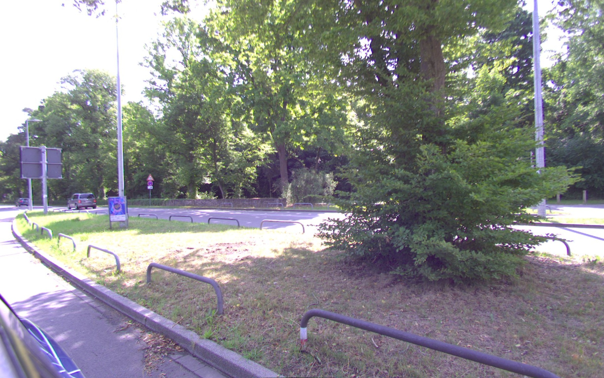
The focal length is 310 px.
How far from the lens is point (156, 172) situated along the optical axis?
39932 mm

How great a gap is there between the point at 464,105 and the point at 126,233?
33.3 ft

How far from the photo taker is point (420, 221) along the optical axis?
4836 mm

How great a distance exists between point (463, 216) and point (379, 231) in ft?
3.87

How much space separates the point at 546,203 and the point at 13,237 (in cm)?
1638

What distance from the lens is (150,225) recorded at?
41.4 feet

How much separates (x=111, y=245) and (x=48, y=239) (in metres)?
3.22

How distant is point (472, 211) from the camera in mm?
3828

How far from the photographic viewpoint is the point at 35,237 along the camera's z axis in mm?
10481

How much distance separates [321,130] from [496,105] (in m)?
21.5

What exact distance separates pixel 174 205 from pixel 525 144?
3516 centimetres

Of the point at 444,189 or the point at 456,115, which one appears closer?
the point at 444,189

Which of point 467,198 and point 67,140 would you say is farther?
point 67,140

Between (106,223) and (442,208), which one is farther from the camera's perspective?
(106,223)

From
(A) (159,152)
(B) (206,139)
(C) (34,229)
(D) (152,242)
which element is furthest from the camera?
(A) (159,152)

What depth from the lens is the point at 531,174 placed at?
4268 millimetres

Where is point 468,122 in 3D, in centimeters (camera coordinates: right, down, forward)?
(293, -109, 537)

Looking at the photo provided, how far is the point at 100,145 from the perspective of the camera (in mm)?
48807

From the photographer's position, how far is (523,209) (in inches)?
145

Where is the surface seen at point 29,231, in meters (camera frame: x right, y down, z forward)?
(-10.51, 1.65, 12.32)

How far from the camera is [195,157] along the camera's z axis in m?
31.9

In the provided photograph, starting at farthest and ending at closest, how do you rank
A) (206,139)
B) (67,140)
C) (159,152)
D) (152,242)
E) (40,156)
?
(67,140) > (159,152) > (206,139) > (40,156) > (152,242)

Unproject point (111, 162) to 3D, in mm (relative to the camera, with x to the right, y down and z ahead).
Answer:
(-25993, -3507, 43882)
